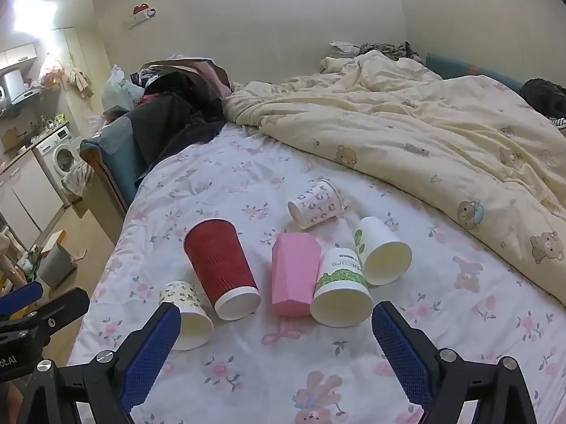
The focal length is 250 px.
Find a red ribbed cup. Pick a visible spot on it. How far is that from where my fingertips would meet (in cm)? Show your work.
Where the fingertips would meet: at (278, 304), depth: about 12.9 cm
Red ribbed cup: at (213, 246), depth: about 33.1 cm
Ahead = object depth - fingertip depth = 33.1 - 12.9 = 20.2 cm
Right of the fingertips: about -8.6 cm
Down from the fingertips: about -2.2 cm
Straight-line distance = sqrt(ahead^2 + right^2 + down^2) = sqrt(20.2^2 + (-8.6)^2 + (-2.2)^2) = 22.1 cm
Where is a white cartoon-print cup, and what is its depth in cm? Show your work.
Pixel: (318, 202)
Edge pixels: (307, 189), (324, 220)
Apparent size = sqrt((324 - 307)^2 + (220 - 189)^2) = 35 px
True size: about 5.8 cm
Depth = focal length * true size / apparent size = 250 * 5.8 / 35 = 41.4 cm
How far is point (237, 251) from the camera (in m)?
0.336
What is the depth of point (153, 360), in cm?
8.5
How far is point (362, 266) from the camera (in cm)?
29.6
